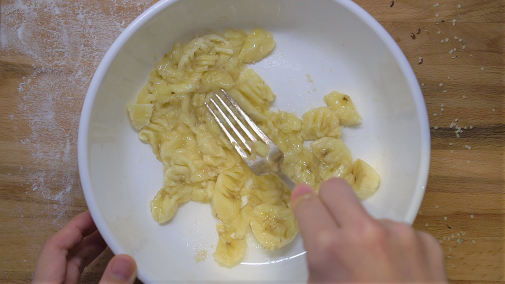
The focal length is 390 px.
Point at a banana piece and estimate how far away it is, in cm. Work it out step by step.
Location: (273, 226)
Edges: (253, 208), (291, 241)
Size in pixels = √((291 - 253)² + (241 - 208)²) = 50 px
Actual size ≈ 3.5 cm
Depth = focal length · actual size / size in pixels = 390 · 3.5 / 50 = 27.3 cm
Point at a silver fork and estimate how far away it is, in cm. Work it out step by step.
Location: (250, 137)
Edges: (212, 95), (292, 189)
Size in pixels = √((292 - 212)² + (189 - 95)²) = 123 px
Actual size ≈ 8.5 cm
Depth = focal length · actual size / size in pixels = 390 · 8.5 / 123 = 27.0 cm
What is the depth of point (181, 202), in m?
0.277
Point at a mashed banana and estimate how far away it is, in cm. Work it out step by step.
Location: (216, 156)
Edges: (153, 71), (374, 190)
Size in pixels = √((374 - 153)² + (190 - 71)²) = 251 px
Actual size ≈ 18.0 cm
Depth = focal length · actual size / size in pixels = 390 · 18.0 / 251 = 28.0 cm
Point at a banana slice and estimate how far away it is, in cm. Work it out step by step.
Location: (227, 196)
Edges: (224, 221), (231, 170)
Size in pixels = √((231 - 224)² + (221 - 170)²) = 51 px
Actual size ≈ 3.6 cm
Depth = focal length · actual size / size in pixels = 390 · 3.6 / 51 = 27.5 cm
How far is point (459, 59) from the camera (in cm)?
28.5
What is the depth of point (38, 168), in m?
0.284
